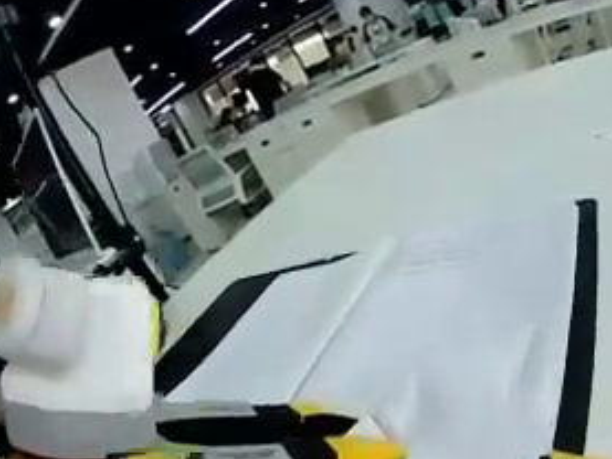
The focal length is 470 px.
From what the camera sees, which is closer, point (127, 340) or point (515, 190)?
point (127, 340)

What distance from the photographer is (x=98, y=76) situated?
4535 mm

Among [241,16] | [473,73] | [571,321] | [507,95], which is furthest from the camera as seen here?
[241,16]

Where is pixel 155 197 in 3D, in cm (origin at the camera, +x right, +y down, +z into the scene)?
(-139.4, -30.6, 416.9)

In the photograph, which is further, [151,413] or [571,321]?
[571,321]

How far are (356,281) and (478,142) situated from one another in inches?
14.02

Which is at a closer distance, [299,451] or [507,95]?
[299,451]

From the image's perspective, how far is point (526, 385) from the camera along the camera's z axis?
0.211 meters

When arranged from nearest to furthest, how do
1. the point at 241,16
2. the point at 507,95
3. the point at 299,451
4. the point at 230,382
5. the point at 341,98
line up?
the point at 299,451
the point at 230,382
the point at 507,95
the point at 341,98
the point at 241,16

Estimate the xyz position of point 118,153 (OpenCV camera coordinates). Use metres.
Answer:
(-1.906, -0.782, 4.419)

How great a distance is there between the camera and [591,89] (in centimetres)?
62.1

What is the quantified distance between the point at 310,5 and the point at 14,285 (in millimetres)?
6236

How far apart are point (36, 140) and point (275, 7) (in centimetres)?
566.9

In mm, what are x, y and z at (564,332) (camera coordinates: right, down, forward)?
(148, 58, 235)

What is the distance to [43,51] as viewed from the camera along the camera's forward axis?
3.813 meters

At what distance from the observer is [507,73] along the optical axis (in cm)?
212.3

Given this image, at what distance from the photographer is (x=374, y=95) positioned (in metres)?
3.197

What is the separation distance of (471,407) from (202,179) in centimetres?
348.2

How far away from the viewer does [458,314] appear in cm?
30.4

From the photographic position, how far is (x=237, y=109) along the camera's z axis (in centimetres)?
537.7

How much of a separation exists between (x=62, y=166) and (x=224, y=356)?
38.4 cm

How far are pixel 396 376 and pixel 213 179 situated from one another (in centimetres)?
334.2

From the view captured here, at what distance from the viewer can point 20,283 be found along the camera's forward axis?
143 millimetres
